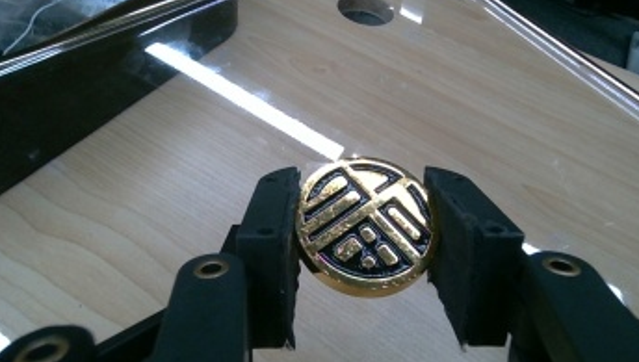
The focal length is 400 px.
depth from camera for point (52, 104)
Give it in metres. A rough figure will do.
0.20 metres.
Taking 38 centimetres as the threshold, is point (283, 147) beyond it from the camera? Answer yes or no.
No.
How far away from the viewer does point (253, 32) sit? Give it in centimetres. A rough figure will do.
31 centimetres.
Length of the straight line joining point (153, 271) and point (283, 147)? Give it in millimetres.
100 millimetres.
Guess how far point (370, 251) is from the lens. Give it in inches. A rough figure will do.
3 inches.
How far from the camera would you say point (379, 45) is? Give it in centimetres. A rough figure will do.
32 centimetres.
